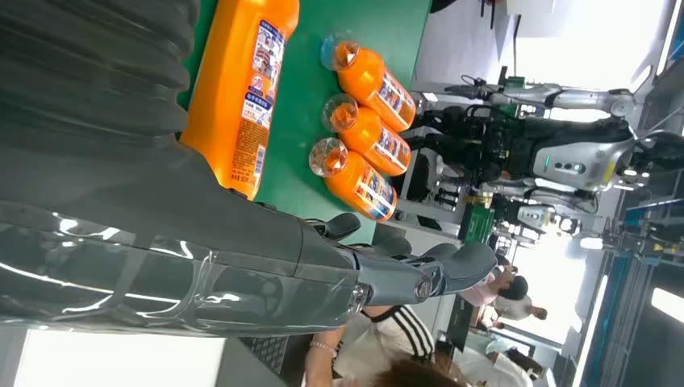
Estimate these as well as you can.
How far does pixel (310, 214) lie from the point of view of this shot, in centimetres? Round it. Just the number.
64

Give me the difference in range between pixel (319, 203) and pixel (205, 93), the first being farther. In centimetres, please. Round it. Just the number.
33

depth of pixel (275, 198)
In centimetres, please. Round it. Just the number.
54

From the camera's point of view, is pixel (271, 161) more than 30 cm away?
yes

